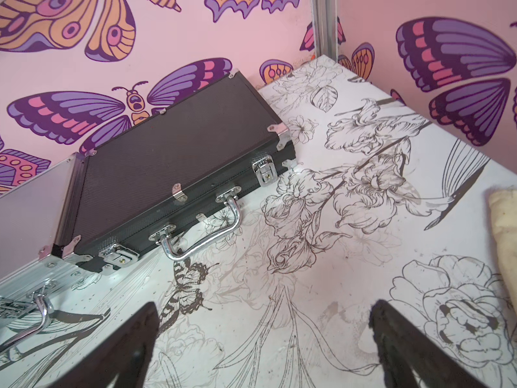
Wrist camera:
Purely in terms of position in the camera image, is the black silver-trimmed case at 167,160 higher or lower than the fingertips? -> higher
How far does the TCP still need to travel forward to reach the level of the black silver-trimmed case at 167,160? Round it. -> 21 centimetres
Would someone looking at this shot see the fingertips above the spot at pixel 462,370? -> yes
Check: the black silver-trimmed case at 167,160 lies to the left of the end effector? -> yes
